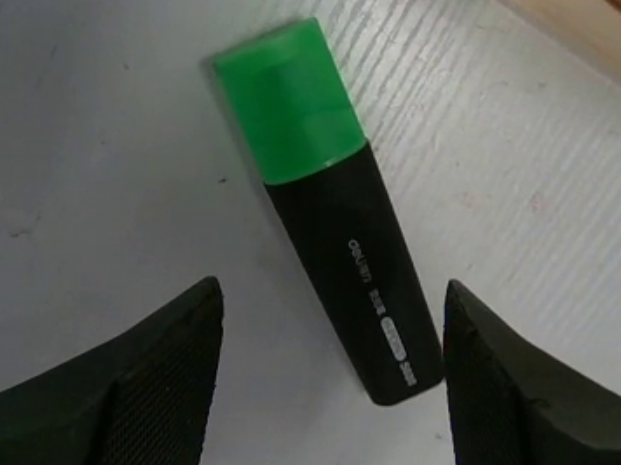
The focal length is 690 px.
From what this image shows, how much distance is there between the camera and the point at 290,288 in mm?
187

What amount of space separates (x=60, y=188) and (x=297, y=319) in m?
0.070

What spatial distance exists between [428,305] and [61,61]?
11.4cm

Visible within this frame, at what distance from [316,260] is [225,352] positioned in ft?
0.132

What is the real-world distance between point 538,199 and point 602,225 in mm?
23

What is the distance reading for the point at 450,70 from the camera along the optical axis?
17.3 cm

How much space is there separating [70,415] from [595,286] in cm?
16.4

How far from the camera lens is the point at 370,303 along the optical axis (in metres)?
0.177

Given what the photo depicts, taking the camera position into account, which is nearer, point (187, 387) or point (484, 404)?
point (484, 404)

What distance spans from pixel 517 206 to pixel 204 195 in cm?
8.5

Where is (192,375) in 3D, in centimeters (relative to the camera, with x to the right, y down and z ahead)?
(-2.1, 2.6, 12.5)

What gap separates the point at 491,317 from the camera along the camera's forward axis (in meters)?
0.118

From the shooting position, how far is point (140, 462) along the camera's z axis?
0.097 metres

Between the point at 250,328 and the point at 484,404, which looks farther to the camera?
the point at 250,328

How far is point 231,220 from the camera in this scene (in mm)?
179

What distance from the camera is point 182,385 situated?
0.118 m

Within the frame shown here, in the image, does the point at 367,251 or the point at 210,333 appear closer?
the point at 210,333

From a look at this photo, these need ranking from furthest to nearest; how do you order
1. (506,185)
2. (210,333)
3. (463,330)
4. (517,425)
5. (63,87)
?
(506,185), (63,87), (210,333), (463,330), (517,425)

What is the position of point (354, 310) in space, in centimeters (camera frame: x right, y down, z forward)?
(1.2, 2.0, 17.8)

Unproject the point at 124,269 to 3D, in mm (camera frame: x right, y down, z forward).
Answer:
(-48, 9, 180)

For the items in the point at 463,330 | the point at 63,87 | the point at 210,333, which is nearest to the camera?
the point at 463,330

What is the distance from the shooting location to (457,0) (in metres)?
0.168

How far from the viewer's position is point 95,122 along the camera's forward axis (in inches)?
6.57
